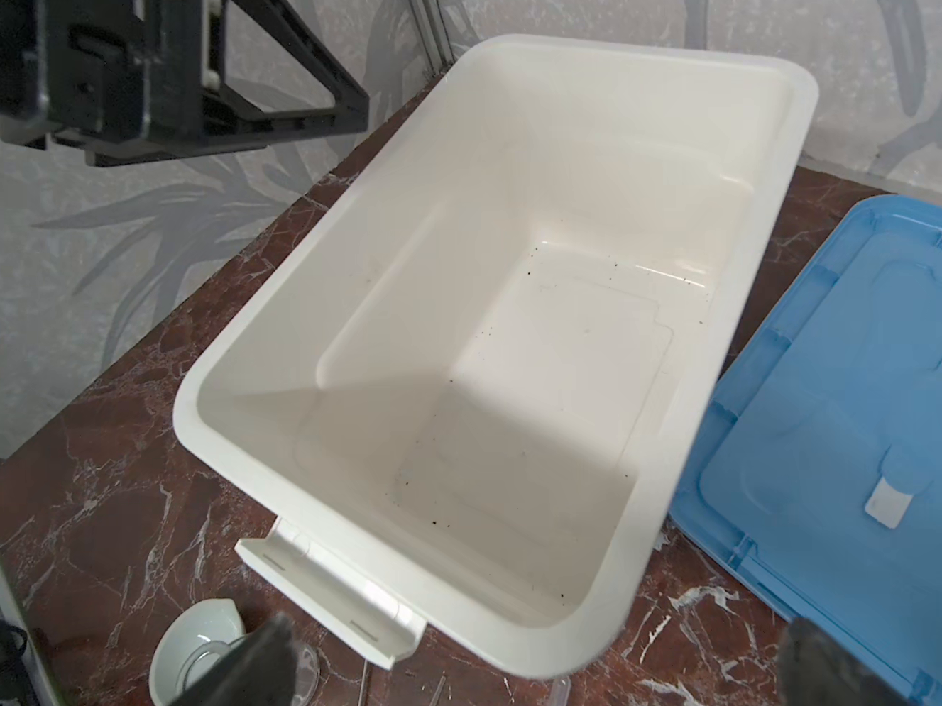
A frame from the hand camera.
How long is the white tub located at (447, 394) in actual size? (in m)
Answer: 0.351m.
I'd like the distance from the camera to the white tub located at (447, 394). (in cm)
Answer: 41.3cm.
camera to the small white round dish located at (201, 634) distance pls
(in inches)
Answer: 13.2in.
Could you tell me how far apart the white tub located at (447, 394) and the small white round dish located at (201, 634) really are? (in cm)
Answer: 23.3cm.
